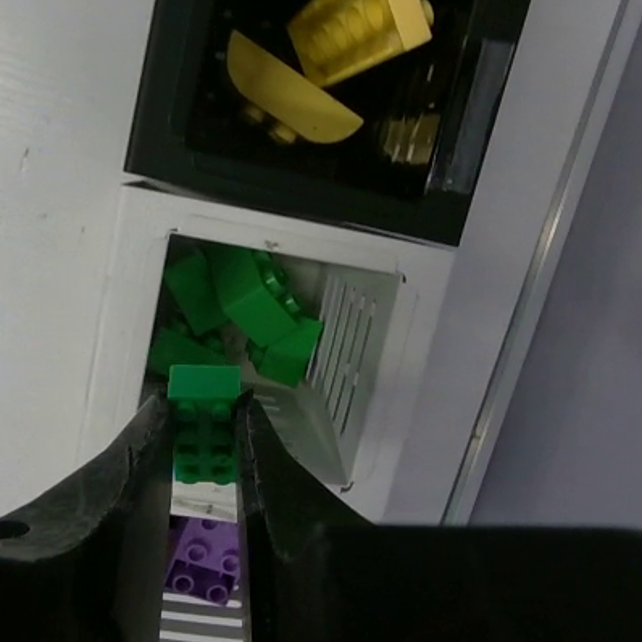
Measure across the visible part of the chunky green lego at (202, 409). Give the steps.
Actual size ~ 2.8 cm
Edge pixels: (200, 480), (204, 366)
Apparent size = sqrt((204 - 200)**2 + (480 - 366)**2) = 114 px
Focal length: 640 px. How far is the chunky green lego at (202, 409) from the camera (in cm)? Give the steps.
Depth = focal length * actual size / apparent size = 640 * 2.8 / 114 = 15.7 cm
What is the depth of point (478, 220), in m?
0.333
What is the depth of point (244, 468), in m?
0.105
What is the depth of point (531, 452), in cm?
35.7
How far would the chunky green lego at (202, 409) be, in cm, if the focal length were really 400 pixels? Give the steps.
Depth = focal length * actual size / apparent size = 400 * 2.8 / 114 = 9.8 cm
